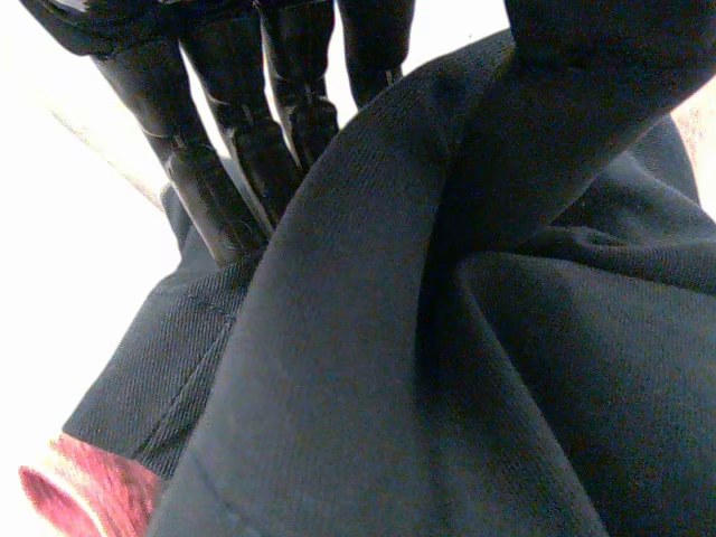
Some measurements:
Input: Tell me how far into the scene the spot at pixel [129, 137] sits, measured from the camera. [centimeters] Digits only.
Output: 44.6
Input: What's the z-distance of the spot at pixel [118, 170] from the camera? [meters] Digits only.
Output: 0.450
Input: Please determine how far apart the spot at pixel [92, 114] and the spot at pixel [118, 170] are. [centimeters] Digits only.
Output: 5.8
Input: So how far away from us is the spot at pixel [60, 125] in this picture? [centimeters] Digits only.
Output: 43.0
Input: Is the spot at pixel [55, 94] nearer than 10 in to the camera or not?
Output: No
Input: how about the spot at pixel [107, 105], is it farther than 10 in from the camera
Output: Yes
